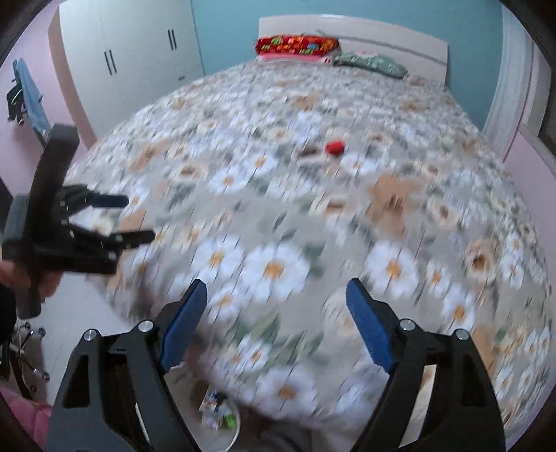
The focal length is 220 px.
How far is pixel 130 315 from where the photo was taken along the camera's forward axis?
272 millimetres

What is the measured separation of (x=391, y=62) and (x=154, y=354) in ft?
6.115

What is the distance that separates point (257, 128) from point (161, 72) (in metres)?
2.125

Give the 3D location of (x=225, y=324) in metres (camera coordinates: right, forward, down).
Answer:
(-0.061, 0.227, 0.116)

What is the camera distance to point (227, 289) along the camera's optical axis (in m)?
0.248

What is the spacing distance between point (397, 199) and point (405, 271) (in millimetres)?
142

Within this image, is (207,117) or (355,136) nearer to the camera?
(355,136)

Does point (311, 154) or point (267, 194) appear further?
point (311, 154)

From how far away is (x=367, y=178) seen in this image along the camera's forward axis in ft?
1.224

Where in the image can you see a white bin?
(228, 432)

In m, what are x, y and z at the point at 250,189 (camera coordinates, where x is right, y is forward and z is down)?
(-0.048, 0.372, -0.064)

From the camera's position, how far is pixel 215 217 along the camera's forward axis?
0.331 meters

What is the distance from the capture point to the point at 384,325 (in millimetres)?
78

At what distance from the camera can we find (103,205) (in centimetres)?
20.4

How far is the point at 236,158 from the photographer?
441 millimetres

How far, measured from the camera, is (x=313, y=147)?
45.2cm

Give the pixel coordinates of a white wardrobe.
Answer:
(131, 51)

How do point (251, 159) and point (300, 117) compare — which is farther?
point (300, 117)

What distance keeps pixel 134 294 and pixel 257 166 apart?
32.7cm
